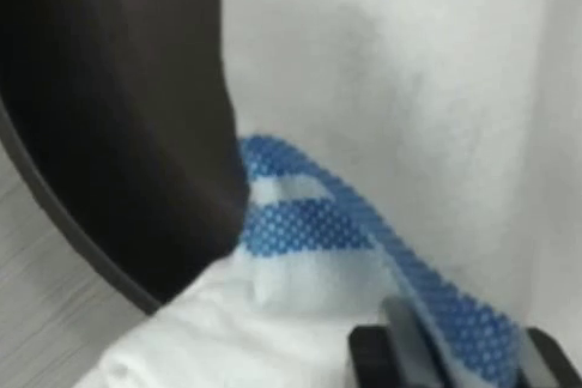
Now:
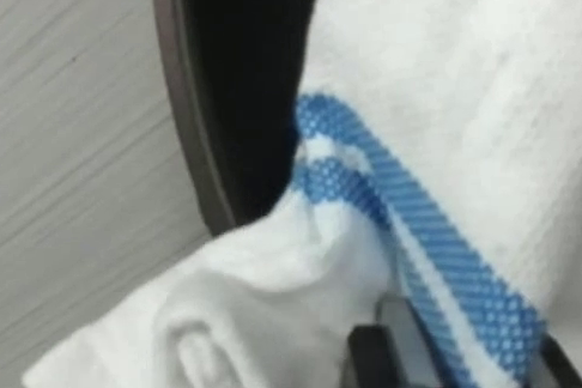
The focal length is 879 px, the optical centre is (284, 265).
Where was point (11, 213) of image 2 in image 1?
out of view
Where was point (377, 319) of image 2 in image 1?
moved
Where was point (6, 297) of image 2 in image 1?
out of view
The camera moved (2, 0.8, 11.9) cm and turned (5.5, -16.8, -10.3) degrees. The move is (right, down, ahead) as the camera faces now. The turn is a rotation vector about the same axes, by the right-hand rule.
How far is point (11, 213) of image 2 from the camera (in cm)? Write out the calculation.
Same point in image 1: out of view, so can't triangulate
Estimated depth: about 26.5 cm
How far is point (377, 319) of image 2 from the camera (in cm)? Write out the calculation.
Same point in image 1: it moved, so can't triangulate
Estimated depth: about 16.9 cm
